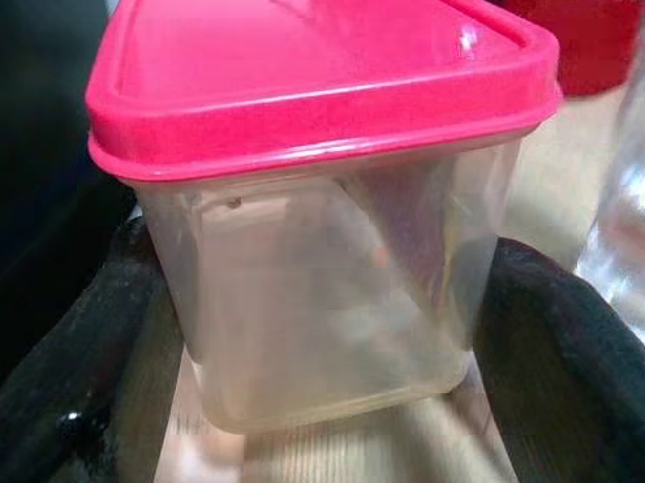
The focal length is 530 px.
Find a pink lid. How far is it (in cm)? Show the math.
Position in the image: (318, 56)
Opposite edges: (87, 87), (545, 30)
Size in pixels = sqrt((545 - 87)^2 + (87 - 30)^2) = 462 px
Actual size ≈ 6.2 cm
Distance from the camera = focal length * actual size / size in pixels = 530 * 6.2 / 462 = 7.1 cm
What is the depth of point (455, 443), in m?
0.129
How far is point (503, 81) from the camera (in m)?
0.064
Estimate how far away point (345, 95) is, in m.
0.062
